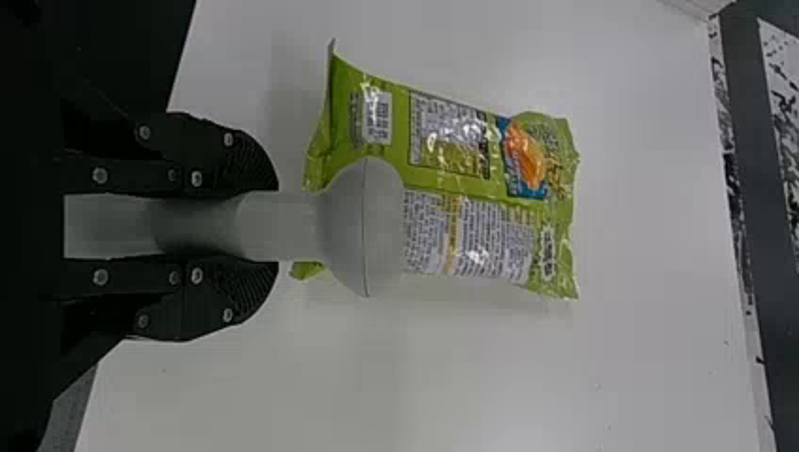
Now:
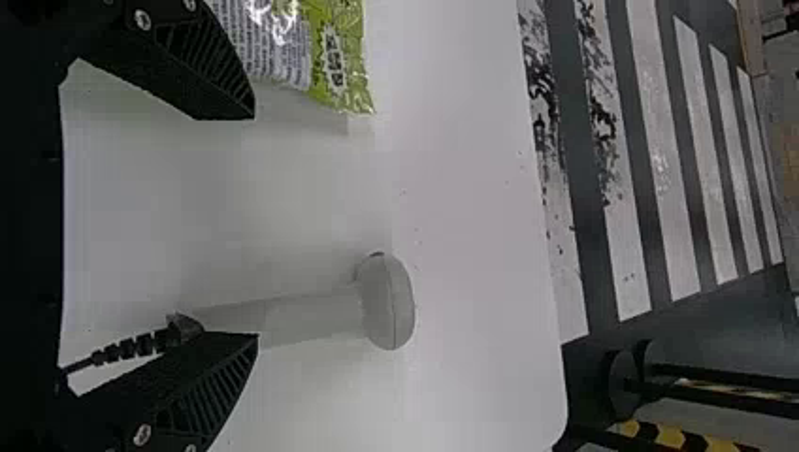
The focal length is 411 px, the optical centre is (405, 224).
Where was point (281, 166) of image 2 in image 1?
[489, 344]
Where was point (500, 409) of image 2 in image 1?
out of view
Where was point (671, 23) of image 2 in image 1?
out of view
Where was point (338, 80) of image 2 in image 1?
[548, 269]
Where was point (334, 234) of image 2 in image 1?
[528, 413]
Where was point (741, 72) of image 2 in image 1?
out of view
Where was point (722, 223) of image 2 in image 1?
out of view
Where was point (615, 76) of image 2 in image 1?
out of view
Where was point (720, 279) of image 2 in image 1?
out of view
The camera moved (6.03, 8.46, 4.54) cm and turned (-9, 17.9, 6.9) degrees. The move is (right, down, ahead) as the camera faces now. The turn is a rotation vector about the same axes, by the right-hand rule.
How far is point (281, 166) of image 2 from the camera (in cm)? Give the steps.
In image 1: (489, 344)
Lens distortion: small
Corrected for the turn = (489, 344) rotated by (9, -17.9, -6.9) degrees = (368, 272)
Parallax in y = 272 - 166 = 106 px
Pixels from centre = 272 - 224 = 48 px
Depth = (focal length * move down - pixels from centre * move ahead) / parallax = (411 * 8.46 - 48 * 4.54) / 106 = (3477.06 - 217.92) / 106 = 3259.14 / 106 = 30.7 cm
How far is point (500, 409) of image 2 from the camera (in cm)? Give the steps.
In image 1: out of view, so can't triangulate
Estimated depth ≈ 41.3 cm
